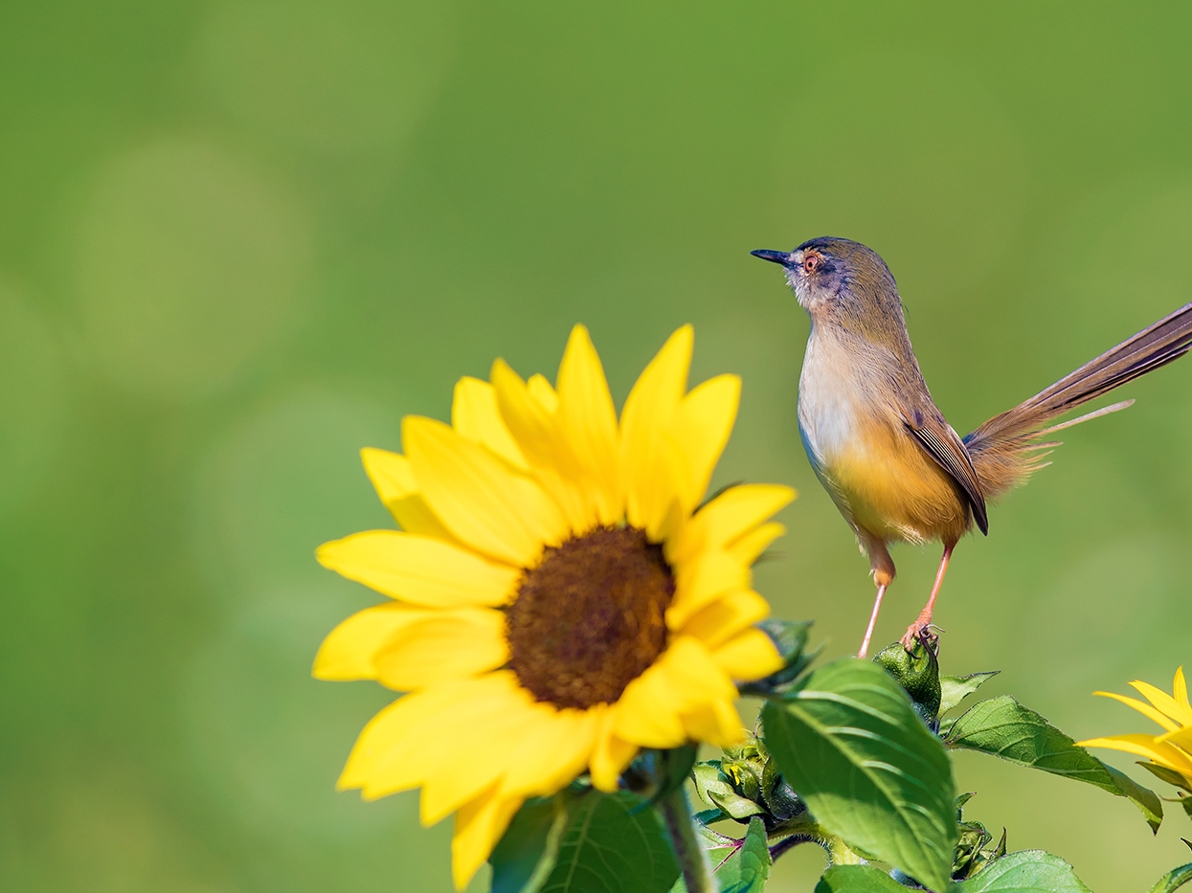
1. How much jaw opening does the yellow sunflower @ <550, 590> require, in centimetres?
Maybe 9.8 cm.
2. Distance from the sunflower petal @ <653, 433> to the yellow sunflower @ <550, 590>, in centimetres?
approx 3.6 cm
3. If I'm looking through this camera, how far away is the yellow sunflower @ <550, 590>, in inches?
Maybe 11.5 in.
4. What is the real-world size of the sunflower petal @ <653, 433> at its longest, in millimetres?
I make the sunflower petal @ <653, 433> about 35 mm.
